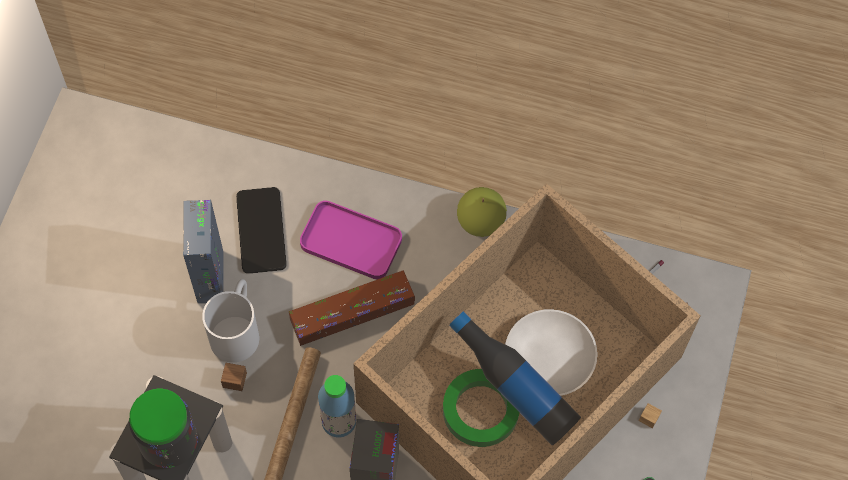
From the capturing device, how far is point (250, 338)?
2.36 meters

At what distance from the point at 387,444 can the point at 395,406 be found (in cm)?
5.5

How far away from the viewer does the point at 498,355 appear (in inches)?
91.12

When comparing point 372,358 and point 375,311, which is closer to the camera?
point 372,358

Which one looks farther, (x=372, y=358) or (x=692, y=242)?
(x=692, y=242)

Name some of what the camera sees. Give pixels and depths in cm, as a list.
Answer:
- mug (231, 324): 243.4 cm
- box (202, 249): 229.0 cm

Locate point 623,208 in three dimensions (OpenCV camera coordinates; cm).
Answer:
(41.9, -6.6, 334.4)

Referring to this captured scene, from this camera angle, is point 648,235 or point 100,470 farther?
point 648,235

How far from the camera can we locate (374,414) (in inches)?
92.53

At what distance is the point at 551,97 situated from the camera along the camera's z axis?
3.45m

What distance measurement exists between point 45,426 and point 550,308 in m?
0.78

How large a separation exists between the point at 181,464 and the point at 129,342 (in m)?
0.30

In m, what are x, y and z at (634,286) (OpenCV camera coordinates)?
(0.310, 0.068, 2.342)

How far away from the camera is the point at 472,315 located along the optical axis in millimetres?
2447

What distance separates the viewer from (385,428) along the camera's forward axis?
7.340 feet

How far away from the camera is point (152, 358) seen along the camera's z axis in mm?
2413

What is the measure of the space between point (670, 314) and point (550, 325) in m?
0.20

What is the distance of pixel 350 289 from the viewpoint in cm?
242.8
